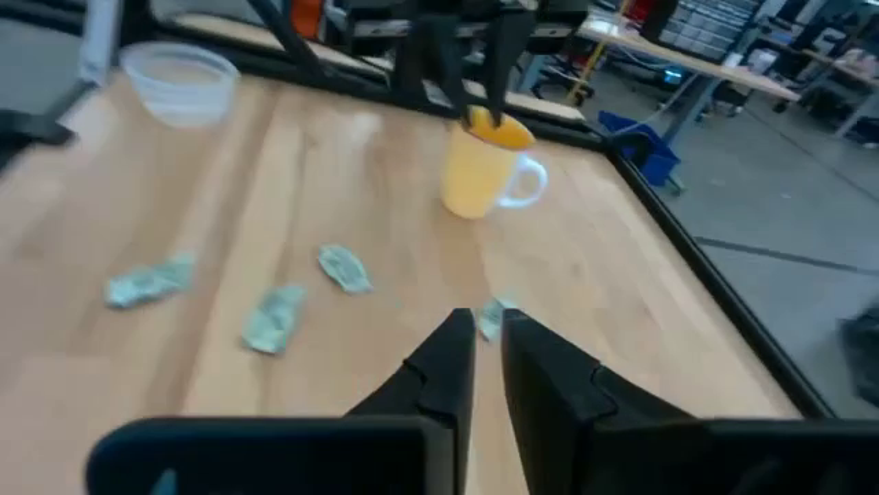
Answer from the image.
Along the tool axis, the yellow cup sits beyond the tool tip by 35.6 centimeters.
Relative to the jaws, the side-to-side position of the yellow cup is 3.3 centimeters right.
